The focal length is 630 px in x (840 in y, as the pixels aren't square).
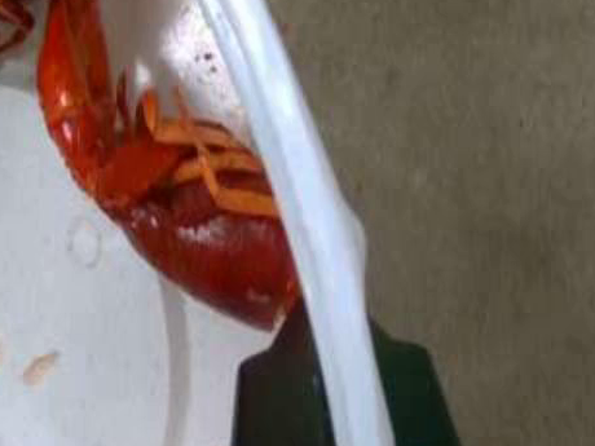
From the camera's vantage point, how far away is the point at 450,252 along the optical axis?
0.705 meters

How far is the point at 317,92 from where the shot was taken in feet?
2.329

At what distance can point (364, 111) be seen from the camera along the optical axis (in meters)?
0.705

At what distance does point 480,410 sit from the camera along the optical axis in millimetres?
725

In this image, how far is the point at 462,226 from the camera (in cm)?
69.8

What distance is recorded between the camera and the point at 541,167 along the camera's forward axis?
0.671m

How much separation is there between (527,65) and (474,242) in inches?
5.75

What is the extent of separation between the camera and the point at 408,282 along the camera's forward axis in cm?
72.2

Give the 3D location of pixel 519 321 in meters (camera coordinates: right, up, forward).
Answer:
(0.241, -0.081, 0.698)

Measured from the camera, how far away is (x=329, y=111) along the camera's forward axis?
2.338 feet

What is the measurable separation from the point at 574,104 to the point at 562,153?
0.125ft

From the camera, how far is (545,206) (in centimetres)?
67.5

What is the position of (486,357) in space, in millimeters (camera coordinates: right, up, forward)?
(211, -114, 712)

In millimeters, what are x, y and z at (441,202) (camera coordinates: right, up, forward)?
(156, 16, 699)
